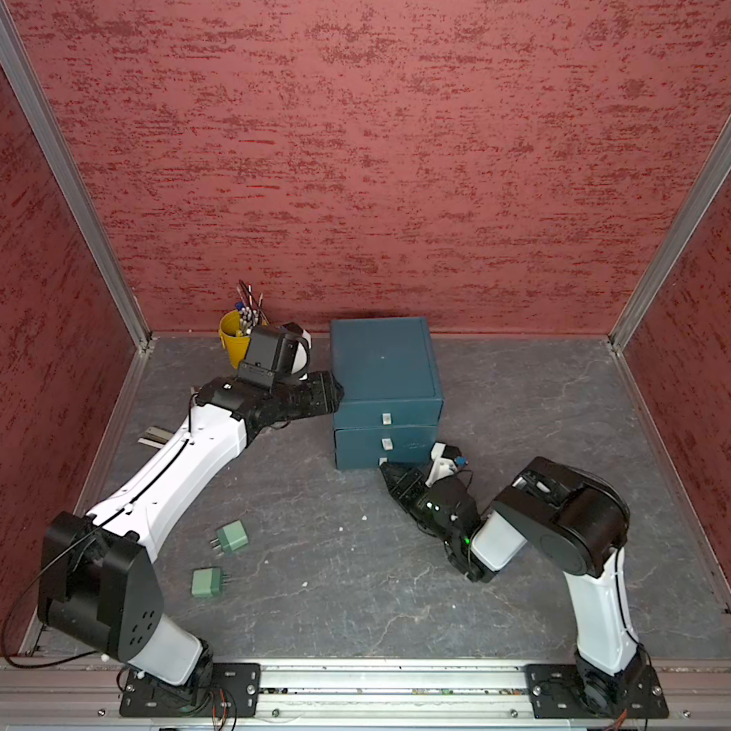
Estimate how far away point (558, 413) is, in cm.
109.5
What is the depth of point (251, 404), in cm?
58.4
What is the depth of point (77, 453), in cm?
100.4
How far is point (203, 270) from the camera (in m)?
1.126
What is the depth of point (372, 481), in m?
0.985
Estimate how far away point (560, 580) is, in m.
0.870
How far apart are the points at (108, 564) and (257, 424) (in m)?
0.223
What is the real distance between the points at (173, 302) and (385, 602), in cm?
82.6
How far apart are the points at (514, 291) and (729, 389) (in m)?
0.463
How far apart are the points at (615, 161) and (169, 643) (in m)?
1.055
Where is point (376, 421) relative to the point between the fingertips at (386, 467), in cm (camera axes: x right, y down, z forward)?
-2.3, -9.8, -11.1
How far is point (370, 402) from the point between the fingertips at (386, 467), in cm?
19.1
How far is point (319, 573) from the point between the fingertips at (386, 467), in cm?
23.0
